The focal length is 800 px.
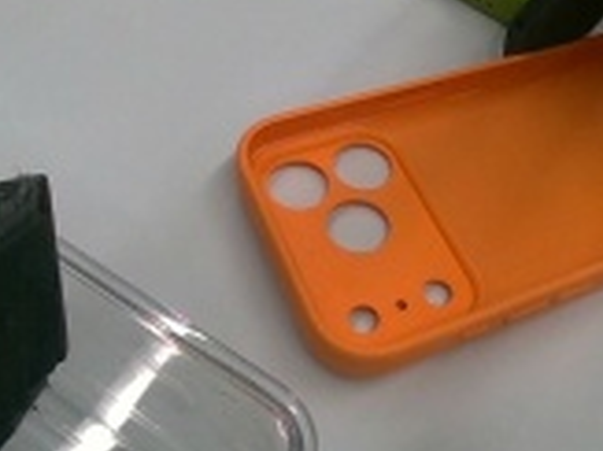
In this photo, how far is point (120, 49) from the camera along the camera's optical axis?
24.3 centimetres

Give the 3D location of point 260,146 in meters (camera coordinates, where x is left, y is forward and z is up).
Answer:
(0.010, 0.215, 0.022)

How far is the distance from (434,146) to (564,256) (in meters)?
0.05

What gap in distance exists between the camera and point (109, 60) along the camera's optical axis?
240mm

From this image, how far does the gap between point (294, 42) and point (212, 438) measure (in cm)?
12.4

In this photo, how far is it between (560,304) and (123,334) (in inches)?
4.12

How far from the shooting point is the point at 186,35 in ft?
0.81

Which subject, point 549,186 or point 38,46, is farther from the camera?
point 38,46

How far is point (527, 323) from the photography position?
19.5cm

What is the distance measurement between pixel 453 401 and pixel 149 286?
0.08 metres

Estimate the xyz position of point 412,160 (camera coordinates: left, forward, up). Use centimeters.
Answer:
(-3.1, 21.8, 1.8)

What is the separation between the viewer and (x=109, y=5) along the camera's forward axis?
0.834ft

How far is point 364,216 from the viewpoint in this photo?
0.21m

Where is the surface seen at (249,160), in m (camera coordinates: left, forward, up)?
(0.013, 0.210, 0.017)

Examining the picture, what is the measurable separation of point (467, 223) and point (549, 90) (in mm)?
58

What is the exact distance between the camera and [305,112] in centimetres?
21.5

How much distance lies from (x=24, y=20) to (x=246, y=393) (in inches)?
5.51

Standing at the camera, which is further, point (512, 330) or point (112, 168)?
point (112, 168)

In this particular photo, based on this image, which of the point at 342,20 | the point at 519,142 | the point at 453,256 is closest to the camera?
the point at 453,256

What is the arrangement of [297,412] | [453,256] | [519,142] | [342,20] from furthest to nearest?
[342,20]
[519,142]
[453,256]
[297,412]

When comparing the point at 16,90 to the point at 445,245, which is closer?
the point at 445,245

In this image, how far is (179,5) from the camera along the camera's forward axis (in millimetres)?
255

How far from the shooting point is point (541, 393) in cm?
18.5
